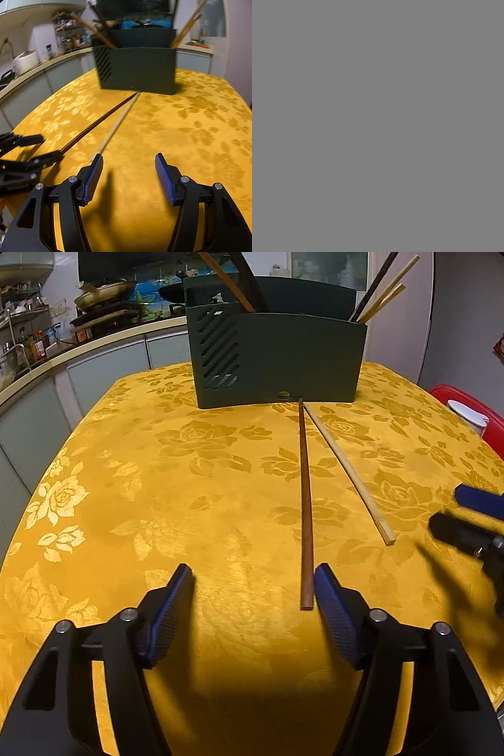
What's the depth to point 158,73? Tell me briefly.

Depth: 24.4 centimetres.

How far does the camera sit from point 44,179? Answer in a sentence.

I'd say 13.2 centimetres.

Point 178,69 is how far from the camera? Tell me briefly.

Roughly 44.7 centimetres from the viewpoint.

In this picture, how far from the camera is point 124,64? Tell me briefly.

Around 25.9 centimetres.

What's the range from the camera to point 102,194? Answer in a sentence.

It's roughly 11.8 centimetres from the lens.

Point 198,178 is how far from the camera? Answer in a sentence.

The camera is 11.7 centimetres from point 198,178.

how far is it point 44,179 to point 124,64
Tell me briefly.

Close to 28.3 centimetres.

